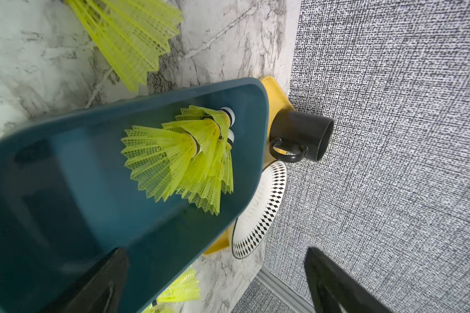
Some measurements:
<question>From the wrist cam's point of view, where is the neon yellow shuttlecock at pixel (160, 151) relative to the gripper's aim, horizontally and vertically? No need to be exact.</question>
<answer>4 centimetres to the left / 2 centimetres up</answer>
<question>How far should the end effector advance along its axis to be level with the dark teal storage box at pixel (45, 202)? No need to be exact.</question>
<answer>4 centimetres</answer>
<question>How much more forward travel do the fingers need to be level with the neon yellow shuttlecock at pixel (160, 151)? No need to be exact.</question>
<answer>8 centimetres</answer>
<question>Give the horizontal offset in the image from the fingertips to the dark teal storage box. No need to be exact.</question>
<answer>12 centimetres to the left</answer>
